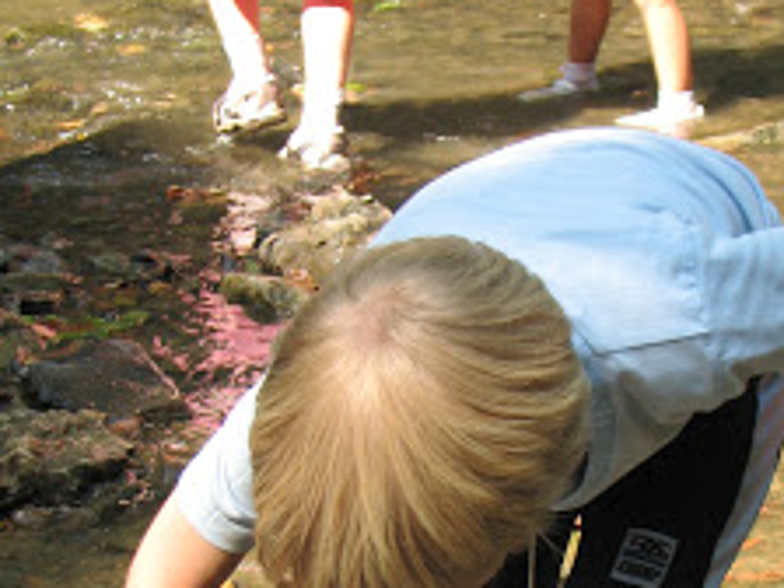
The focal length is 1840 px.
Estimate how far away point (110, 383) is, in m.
3.50
